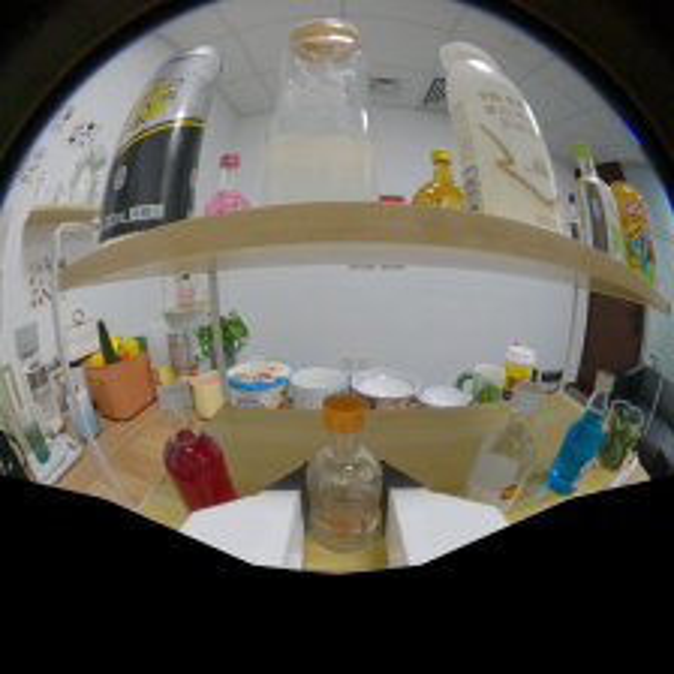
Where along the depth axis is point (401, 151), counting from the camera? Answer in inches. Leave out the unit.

62.7

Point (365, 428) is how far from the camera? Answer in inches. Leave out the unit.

9.9

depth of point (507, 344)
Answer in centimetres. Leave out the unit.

191.6

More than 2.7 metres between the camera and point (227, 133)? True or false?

False

